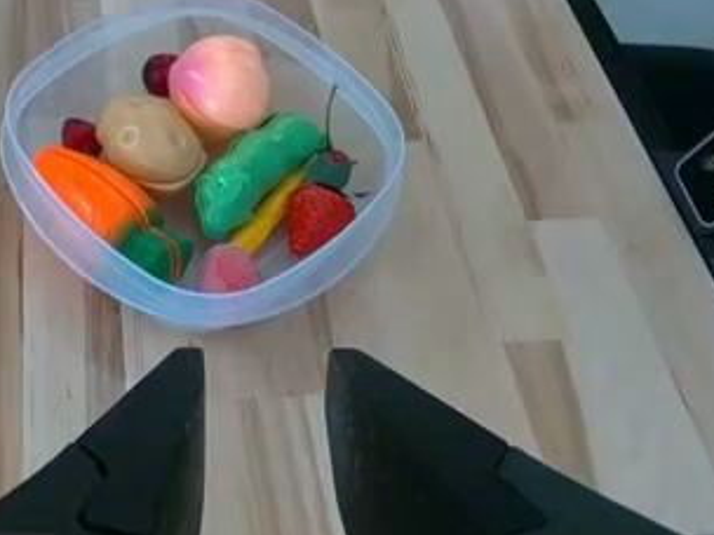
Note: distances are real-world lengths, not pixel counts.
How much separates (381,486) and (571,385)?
1.063 feet

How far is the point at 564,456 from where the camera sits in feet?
1.22

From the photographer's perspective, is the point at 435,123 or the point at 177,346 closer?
the point at 177,346

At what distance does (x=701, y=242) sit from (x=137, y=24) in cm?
34.2

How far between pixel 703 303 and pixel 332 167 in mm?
216

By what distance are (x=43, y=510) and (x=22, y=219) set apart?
0.33 m

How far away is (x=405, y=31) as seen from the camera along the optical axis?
504 mm

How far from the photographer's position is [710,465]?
15.41 inches

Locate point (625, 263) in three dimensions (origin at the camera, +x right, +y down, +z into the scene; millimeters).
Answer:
(142, -2, 446)

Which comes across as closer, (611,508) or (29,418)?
(611,508)

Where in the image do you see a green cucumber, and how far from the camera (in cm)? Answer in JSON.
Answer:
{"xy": [247, 179], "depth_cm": 34.7}

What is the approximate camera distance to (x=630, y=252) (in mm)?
451

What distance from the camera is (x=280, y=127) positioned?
0.37 meters

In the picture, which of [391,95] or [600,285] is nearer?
[600,285]

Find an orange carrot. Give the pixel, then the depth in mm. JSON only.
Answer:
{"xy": [88, 195], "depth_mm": 321}

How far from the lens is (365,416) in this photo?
89 mm

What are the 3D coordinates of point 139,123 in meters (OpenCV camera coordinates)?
(-0.102, -0.068, 0.345)

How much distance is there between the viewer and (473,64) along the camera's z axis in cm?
50.3

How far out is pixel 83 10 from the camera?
1.432ft
